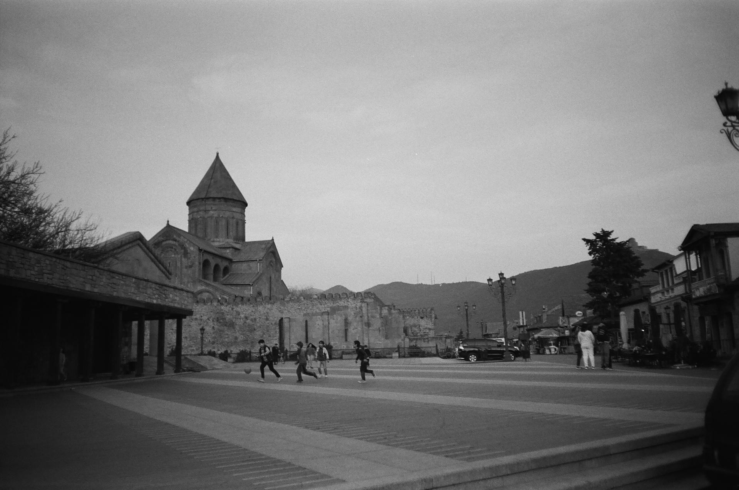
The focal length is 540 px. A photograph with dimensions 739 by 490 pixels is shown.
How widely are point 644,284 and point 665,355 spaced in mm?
36083

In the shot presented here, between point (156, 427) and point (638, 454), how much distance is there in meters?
6.94

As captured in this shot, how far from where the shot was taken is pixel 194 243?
58625 millimetres

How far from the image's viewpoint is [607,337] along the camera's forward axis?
69.1 feet

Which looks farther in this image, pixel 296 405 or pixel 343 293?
pixel 343 293

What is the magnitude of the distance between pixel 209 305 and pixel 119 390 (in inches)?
1368

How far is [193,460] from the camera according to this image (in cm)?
595

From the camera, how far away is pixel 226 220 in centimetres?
6825

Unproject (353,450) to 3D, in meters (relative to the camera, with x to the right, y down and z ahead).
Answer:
(-0.18, 2.31, 6.02)

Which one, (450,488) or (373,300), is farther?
(373,300)

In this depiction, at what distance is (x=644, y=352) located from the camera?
20.8 m

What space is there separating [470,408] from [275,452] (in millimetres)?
4351

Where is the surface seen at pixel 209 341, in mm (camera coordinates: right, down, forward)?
(-15127, 9138, 50719)

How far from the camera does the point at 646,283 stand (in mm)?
52688

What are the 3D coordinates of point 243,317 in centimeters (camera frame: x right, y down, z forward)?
(-1194, 691, 5094)

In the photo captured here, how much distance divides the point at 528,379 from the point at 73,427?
1175 centimetres

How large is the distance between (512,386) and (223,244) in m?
57.7

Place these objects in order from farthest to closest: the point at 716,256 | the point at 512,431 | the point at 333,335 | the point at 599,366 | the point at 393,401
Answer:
the point at 333,335
the point at 716,256
the point at 599,366
the point at 393,401
the point at 512,431

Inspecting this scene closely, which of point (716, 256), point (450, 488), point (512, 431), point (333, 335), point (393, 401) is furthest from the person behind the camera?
point (333, 335)

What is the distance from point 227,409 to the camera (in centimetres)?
1078

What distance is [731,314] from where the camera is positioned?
26.7 meters

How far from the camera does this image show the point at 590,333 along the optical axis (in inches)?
793
